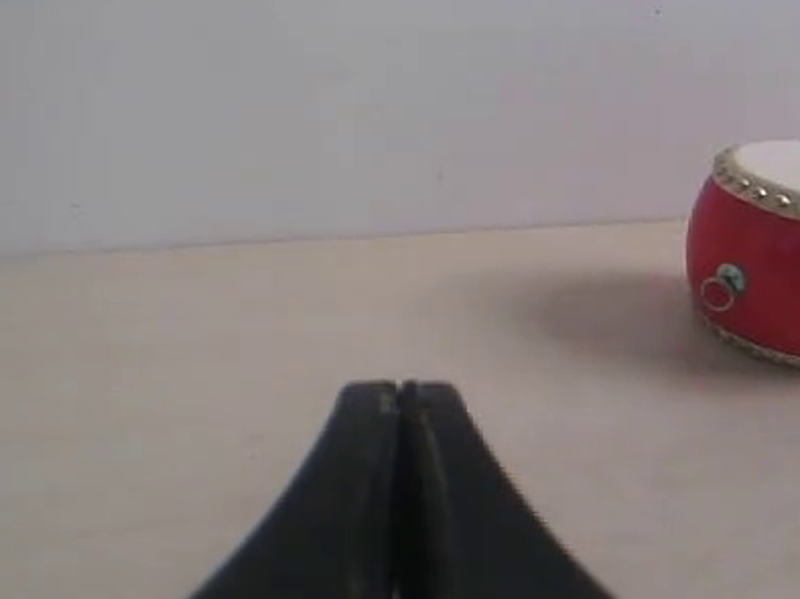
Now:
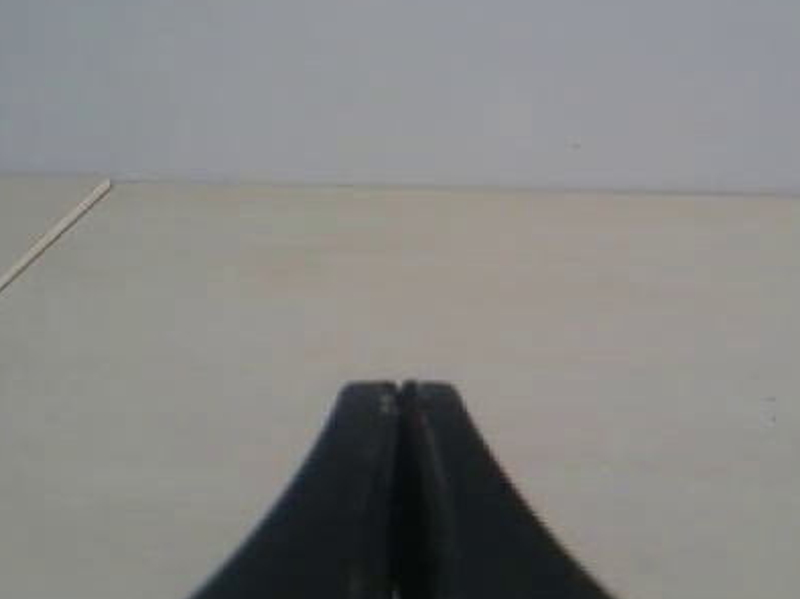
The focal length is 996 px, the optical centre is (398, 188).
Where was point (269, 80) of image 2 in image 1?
out of view
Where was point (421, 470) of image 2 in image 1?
on the gripper
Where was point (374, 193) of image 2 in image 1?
out of view
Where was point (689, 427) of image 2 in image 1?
[169, 485]
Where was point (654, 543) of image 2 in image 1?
out of view
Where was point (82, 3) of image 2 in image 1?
out of view
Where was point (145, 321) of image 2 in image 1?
out of view
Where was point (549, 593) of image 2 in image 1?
on the gripper
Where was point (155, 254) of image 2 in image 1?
out of view
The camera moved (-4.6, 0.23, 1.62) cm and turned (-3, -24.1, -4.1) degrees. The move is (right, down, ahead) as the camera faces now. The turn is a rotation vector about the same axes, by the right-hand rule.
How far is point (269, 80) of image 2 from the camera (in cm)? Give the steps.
In image 1: out of view, so can't triangulate
Estimated depth ~ 68.9 cm
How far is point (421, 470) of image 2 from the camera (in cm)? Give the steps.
In image 1: it moves with the camera, so can't triangulate
Estimated depth ~ 9.4 cm
